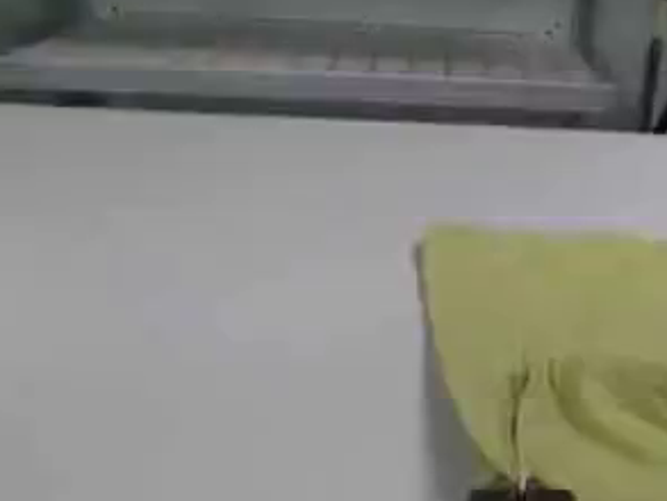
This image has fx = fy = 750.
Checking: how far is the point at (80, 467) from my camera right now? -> Roughly 27.8 cm from the viewpoint.
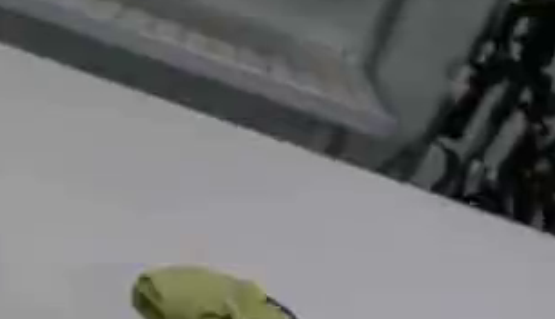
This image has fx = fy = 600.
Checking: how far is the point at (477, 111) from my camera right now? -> Roughly 138.2 cm from the viewpoint.
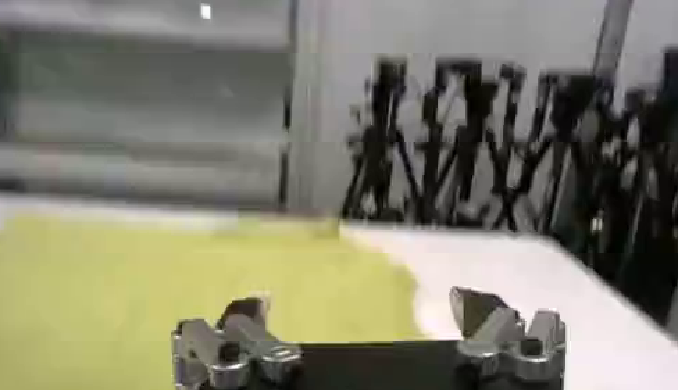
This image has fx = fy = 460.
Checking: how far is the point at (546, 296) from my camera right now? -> Roughly 52.9 cm from the viewpoint.
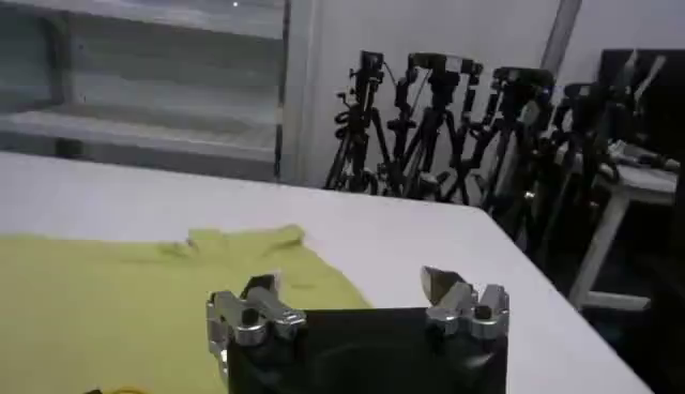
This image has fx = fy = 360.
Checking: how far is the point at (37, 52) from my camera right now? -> Roughly 128.0 cm from the viewpoint.
